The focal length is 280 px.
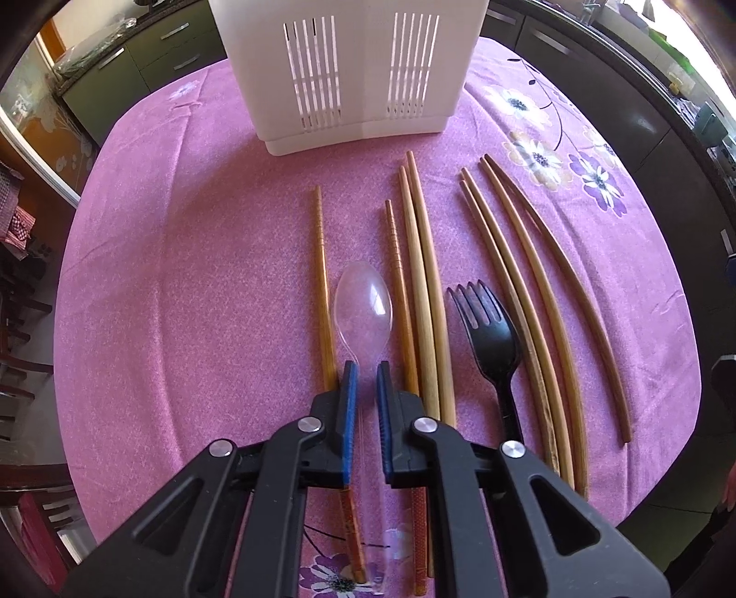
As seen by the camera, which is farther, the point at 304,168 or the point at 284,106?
the point at 304,168

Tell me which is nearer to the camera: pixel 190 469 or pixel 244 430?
pixel 190 469

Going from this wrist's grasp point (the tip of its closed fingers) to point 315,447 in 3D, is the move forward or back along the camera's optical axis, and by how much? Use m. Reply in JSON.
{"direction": "back", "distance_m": 0.057}

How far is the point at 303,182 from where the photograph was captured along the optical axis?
0.162 metres

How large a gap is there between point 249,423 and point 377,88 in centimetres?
19.4

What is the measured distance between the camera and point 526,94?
20.8 centimetres

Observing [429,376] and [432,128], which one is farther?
[432,128]

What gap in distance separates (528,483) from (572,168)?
246mm

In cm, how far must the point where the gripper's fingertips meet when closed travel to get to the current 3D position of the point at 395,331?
2.6

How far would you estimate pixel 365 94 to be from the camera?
0.133 m

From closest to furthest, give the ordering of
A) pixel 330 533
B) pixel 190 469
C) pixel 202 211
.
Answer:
1. pixel 190 469
2. pixel 330 533
3. pixel 202 211

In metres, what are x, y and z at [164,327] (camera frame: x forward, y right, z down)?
(0.135, -0.117, 0.015)

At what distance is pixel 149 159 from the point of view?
0.178m

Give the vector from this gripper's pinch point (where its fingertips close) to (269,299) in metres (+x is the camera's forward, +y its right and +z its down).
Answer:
(0.009, -0.049, -0.036)

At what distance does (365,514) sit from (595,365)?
156mm

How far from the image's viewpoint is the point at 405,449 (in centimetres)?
7.2

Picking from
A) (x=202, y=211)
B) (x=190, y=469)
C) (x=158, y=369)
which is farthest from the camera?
(x=202, y=211)

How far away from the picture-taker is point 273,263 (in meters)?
0.146

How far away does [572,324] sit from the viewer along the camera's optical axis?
0.136m

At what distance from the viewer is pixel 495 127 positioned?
18.3 centimetres

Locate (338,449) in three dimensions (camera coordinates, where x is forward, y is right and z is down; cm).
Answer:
(7.2, -0.8, 4.2)

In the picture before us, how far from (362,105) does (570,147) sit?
20.1 centimetres

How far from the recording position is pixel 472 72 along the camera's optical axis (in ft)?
0.705

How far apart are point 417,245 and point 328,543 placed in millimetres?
164

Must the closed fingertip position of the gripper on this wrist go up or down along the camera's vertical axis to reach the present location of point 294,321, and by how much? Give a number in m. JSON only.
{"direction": "up", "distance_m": 0.025}

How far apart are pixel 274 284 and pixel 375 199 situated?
0.245 feet

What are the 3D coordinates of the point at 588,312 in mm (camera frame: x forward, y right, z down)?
(136, 139, 7)
